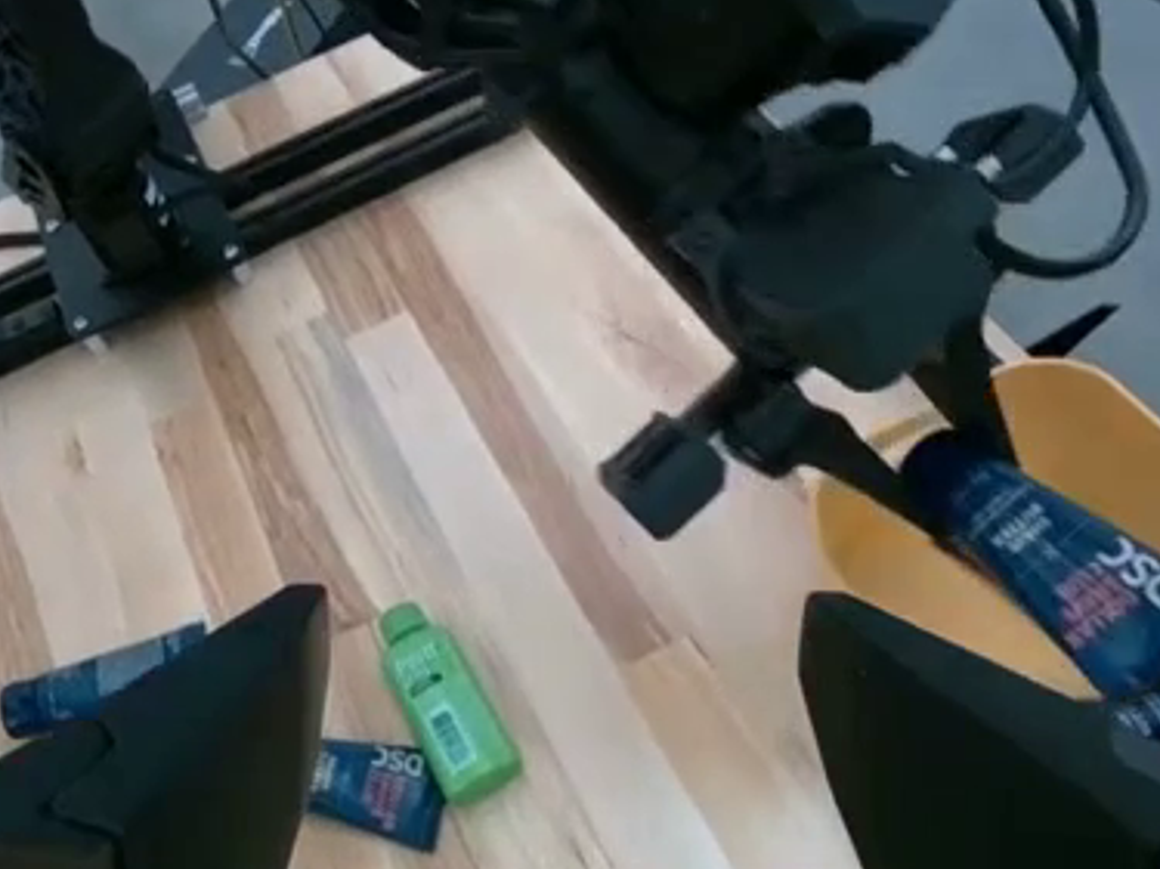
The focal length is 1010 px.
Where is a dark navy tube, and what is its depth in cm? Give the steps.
Position in the image: (1121, 598)
Edge pixels: (1027, 612), (1087, 511)
Apparent span = √((1087 - 1027)² + (612 - 511)²) = 117 px
Actual span ≈ 3.7 cm
Depth = focal length × actual span / apparent span = 1010 × 3.7 / 117 = 31.9 cm
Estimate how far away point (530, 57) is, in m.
0.290
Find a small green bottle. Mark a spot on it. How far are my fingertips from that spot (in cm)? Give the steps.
Where the fingertips would meet: at (570, 630), depth ≈ 10.9 cm
Small green bottle: at (459, 731), depth ≈ 45.2 cm
Ahead = object depth - fingertip depth = 45.2 - 10.9 = 34.3 cm
Right of the fingertips ≈ -1.6 cm
Down from the fingertips ≈ 10.4 cm
Straight-line distance = √(ahead² + right² + down²) = √(34.3² + (-1.6)² + 10.4²) = 35.9 cm
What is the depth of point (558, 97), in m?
0.305
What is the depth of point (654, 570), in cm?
50.5
